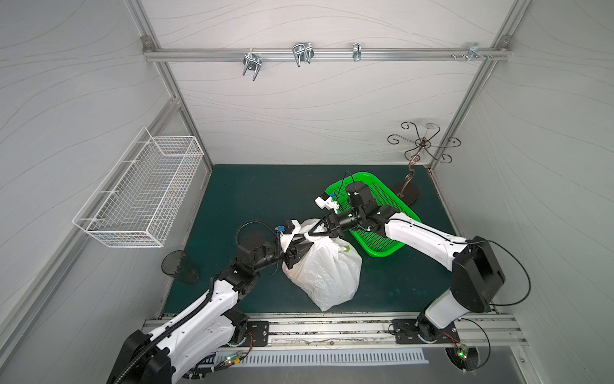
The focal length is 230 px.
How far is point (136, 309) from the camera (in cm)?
73.2
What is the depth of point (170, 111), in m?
0.88
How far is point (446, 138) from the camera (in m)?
1.12
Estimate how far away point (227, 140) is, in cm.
113.6
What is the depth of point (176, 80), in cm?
90.9
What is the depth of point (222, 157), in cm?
121.8
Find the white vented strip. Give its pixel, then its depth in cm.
(421, 356), 71.5 cm
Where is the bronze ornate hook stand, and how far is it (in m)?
(406, 191), 1.072 m
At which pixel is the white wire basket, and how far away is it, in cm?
(136, 204), 69.2 cm
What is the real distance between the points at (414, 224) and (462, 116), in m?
0.73
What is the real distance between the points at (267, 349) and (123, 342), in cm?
43.6
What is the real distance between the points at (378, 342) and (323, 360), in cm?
18.3
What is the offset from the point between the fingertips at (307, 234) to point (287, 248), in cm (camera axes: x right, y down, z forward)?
-5.6, 2.8, -6.5
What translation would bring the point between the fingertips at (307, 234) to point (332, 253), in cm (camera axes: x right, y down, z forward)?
7.4, 5.1, -3.3
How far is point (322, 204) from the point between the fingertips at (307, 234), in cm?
10.7
